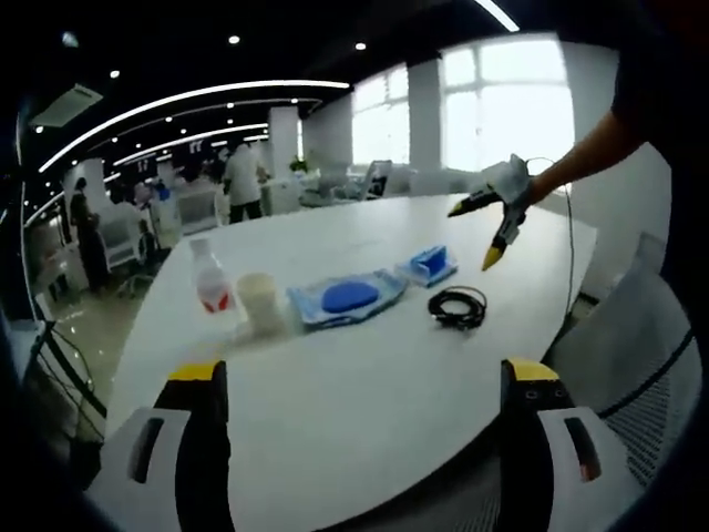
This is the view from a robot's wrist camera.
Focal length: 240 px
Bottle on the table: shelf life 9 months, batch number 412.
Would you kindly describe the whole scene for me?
A white table in a busy indoor workspace holds a bottle, a pale cup, blue packets and a coiled dark cable. A person's arm reaches in from the right with a yellow-tipped gripper, while another gripper's jaws frame the bottom of the view. People and chairs are visible in the background, with bright windows and ceiling lights.

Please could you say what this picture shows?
It shows a wide-angle view over a white table with several small items on it in an office-like room, with yellow-tipped grippers in view.

what is distance of the blue packet @ (429, 266) to the camera
Tell me briefly.
50.6 cm from the camera.

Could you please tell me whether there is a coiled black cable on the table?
Yes, there is.

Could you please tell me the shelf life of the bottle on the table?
9 months

Which is closer to the camera if you compare the white table @ (366, 377) and the spot at pixel (305, 105)? Tell me briefly.
Closer: the white table @ (366, 377)

For the spot at pixel (216, 366) and the pale cup @ (260, 302), whose distance to the camera is larger? Tell me briefly.
The farther one is the pale cup @ (260, 302).

